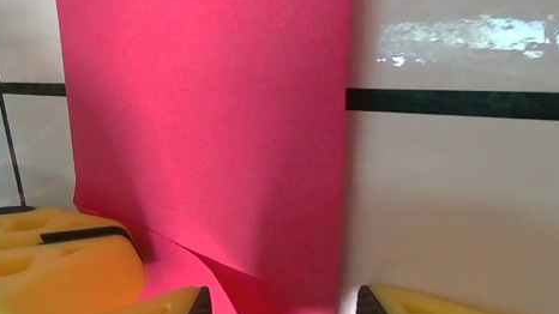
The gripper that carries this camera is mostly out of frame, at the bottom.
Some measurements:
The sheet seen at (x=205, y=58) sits 2.1 inches from the gripper's fingertips.
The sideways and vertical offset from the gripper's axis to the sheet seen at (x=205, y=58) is 0.7 inches to the left and 1.6 inches up.
